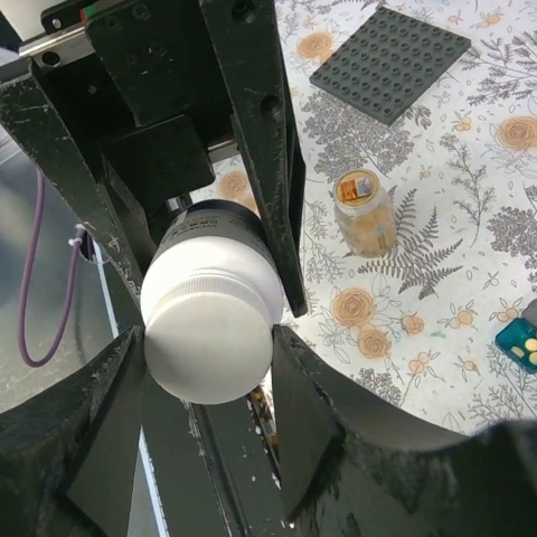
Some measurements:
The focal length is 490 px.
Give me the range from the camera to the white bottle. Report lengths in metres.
0.139
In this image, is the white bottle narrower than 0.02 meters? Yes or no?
No
